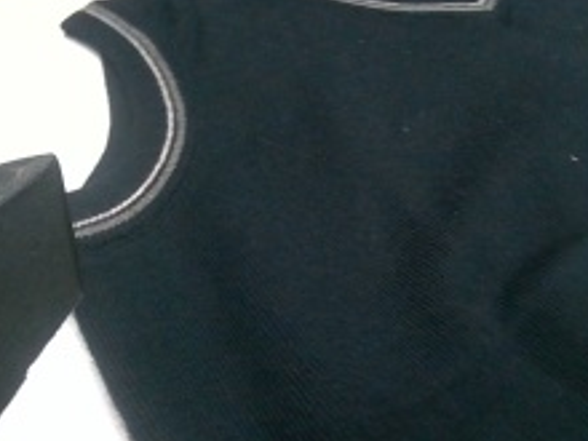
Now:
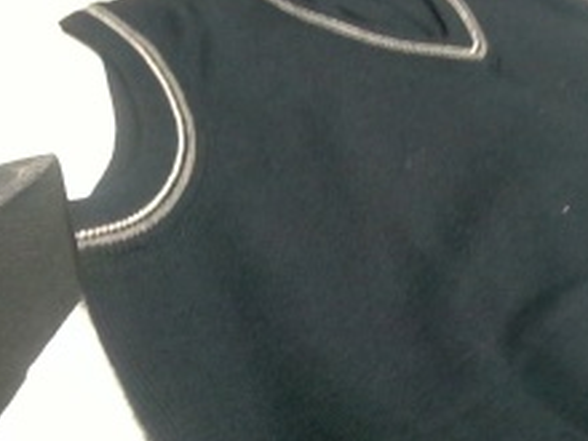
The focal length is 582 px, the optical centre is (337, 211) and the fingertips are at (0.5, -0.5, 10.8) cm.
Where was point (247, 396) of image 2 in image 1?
[220, 378]
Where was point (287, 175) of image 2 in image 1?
[277, 151]
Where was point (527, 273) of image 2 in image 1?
[529, 230]
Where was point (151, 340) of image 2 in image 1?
[129, 327]
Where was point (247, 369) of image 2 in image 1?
[222, 349]
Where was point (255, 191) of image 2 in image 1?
[242, 170]
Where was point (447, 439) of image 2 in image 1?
[430, 411]
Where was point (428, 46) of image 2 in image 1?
[433, 5]
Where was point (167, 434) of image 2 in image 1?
[137, 419]
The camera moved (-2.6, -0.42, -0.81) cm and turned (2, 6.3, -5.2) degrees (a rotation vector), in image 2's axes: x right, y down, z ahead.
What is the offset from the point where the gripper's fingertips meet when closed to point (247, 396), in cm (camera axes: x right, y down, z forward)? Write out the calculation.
In image 1: (220, 378)
Lens distortion: small
Without the rotation = (220, 378) rotated by (-2, -6.3, 5.2) degrees = (134, 391)
Shift in x = 134 − 247 = -113 px
Pixels from centre = 134 − 337 = -203 px
Depth = (focal length × move right − pixels from centre × move ahead) ÷ shift = (582 × (-2.6) − (-203) × (-0.81)) ÷ (-113) = (-1513.2 − 164.43) ÷ (-113) = -1677.63 ÷ (-113) = 14.8 cm
Right of the camera = (x − centre x) × depth ÷ focal length = (247 − 337) × 14.8 ÷ 582 = -2.3 cm
Down from the camera = (y − centre y) × depth ÷ focal length = (396 − 211) × 14.8 ÷ 582 = 4.7 cm
From the fingertips = (right, down, depth) − fingertips = (-2.3, 4.7, 14.8) − (0.5, -0.5, 10.8) = (-2.8, 5.2, 4.0) cm
Between the fingers? no
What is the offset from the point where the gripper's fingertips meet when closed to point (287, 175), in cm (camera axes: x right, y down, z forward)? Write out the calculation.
In image 1: (277, 151)
Lens distortion: small
Without the rotation = (277, 151) rotated by (-2, -6.3, 5.2) degrees = (217, 162)
Shift in x = 217 − 287 = -70 px
Pixels from centre = 217 − 337 = -120 px
Depth = (focal length × move right − pixels from centre × move ahead) ÷ shift = (582 × (-2.6) − (-120) × (-0.81)) ÷ (-70) = (-1513.2 − 97.2) ÷ (-70) = -1610.4 ÷ (-70) = 23.0 cm
Right of the camera = (x − centre x) × depth ÷ focal length = (287 − 337) × 23.0 ÷ 582 = -2.0 cm
Down from the camera = (y − centre y) × depth ÷ focal length = (175 − 211) × 23.0 ÷ 582 = -1.4 cm
From the fingertips = (right, down, depth) − fingertips = (-2.0, -1.4, 23.0) − (0.5, -0.5, 10.8) = (-2.5, -0.9, 12.2) cm
Between the fingers? no
